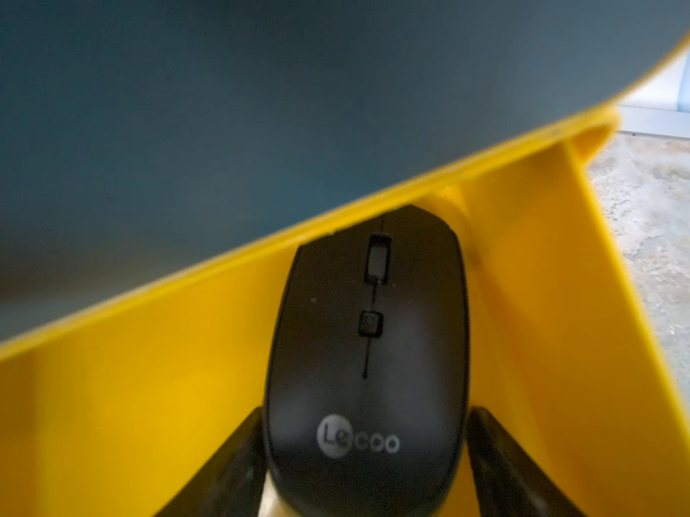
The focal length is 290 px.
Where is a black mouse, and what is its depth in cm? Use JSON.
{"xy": [366, 393], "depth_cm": 8.2}
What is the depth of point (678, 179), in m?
0.192
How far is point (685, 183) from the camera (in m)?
0.190
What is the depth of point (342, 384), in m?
0.082
